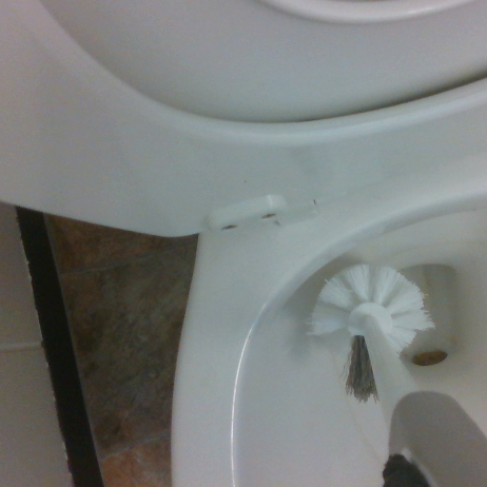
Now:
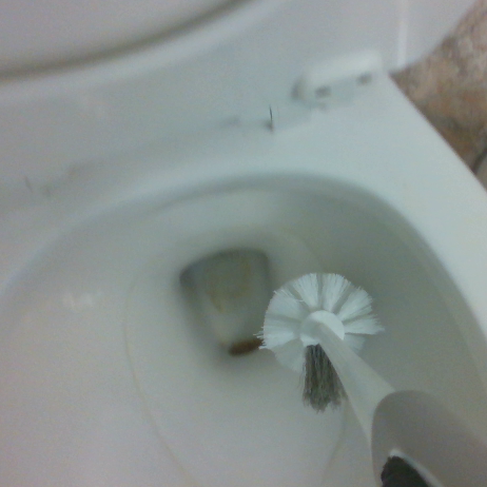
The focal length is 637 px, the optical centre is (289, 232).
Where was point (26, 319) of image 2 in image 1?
[279, 325]
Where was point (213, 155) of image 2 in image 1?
[475, 176]
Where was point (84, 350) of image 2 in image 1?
[306, 355]
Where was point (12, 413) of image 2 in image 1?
[264, 411]
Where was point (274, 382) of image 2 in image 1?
[469, 397]
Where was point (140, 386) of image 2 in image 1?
[345, 392]
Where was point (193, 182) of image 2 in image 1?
[453, 202]
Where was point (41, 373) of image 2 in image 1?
[281, 375]
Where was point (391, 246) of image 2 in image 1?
out of view
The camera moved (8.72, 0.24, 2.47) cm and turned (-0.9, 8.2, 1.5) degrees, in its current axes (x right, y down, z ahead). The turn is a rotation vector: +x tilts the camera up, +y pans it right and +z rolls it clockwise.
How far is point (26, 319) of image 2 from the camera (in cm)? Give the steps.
Same point in image 1: (279, 325)
Lens distortion: small
With the camera's turn undone = (279, 325) rotated by (0.9, -8.2, -1.5) degrees = (189, 317)
Parallax in x = 189 - 26 = 163 px
Pixels from centre = 189 - 289 = -100 px
Depth = (focal length * move right - pixels from centre * move ahead) / parallax = (637 * 8.72 - (-100) * 2.47) / 163 = (5554.64 - (-247)) / 163 = 5801.64 / 163 = 35.6 cm
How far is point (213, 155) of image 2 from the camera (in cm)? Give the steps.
Same point in image 1: (475, 176)
Lens distortion: small
With the camera's turn undone = (475, 176) rotated by (0.9, -8.2, -1.5) degrees = (378, 164)
Parallax in x = 378 - 213 = 165 px
Pixels from centre = 378 - 289 = 89 px
Depth = (focal length * move right - pixels from centre * move ahead) / parallax = (637 * 8.72 - 89 * 2.47) / 165 = (5554.64 - 219.83) / 165 = 5334.81 / 165 = 32.3 cm
